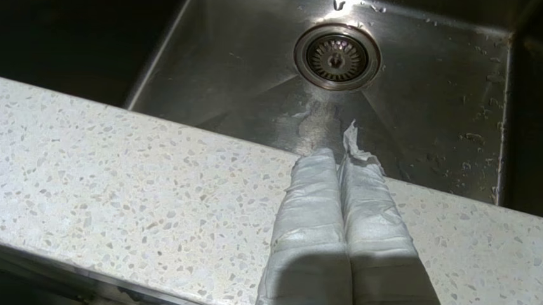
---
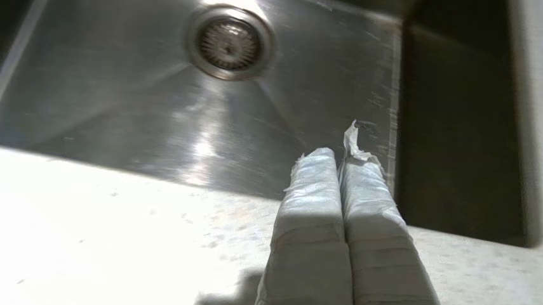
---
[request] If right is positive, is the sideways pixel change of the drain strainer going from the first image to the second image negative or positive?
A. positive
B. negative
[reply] B
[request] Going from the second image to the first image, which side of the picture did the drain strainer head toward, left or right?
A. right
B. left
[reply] A
